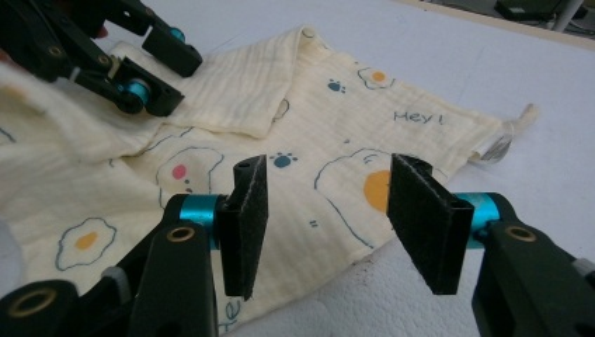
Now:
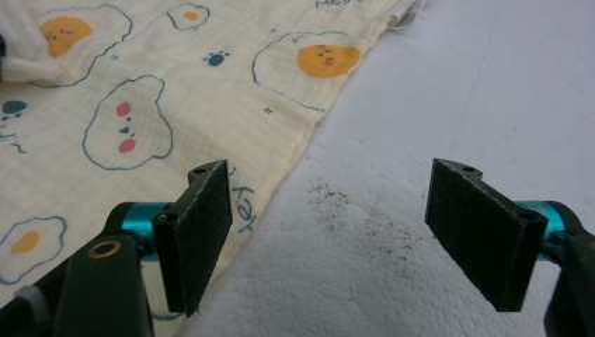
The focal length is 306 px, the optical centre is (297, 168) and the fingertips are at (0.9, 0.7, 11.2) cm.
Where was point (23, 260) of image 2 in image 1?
[76, 255]
